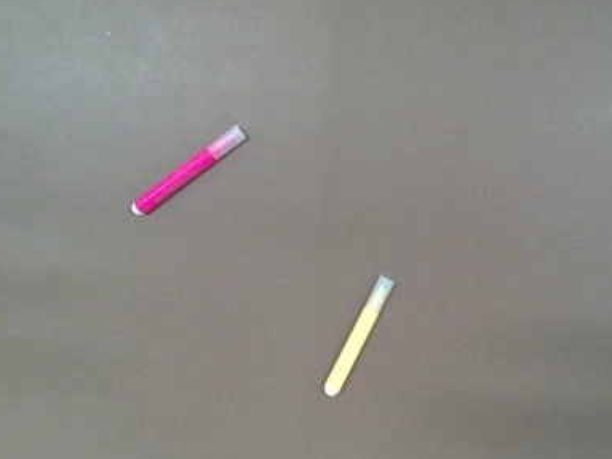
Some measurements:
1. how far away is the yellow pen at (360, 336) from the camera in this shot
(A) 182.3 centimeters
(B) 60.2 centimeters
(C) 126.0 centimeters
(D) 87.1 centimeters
B
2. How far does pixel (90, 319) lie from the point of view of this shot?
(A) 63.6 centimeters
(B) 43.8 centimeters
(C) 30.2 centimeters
A
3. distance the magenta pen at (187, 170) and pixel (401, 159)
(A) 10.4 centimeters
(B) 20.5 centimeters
B
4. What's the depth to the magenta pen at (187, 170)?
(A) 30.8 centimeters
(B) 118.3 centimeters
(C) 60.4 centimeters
C
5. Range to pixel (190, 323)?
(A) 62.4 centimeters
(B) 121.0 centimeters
A
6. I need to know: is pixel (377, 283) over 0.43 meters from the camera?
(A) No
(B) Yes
B
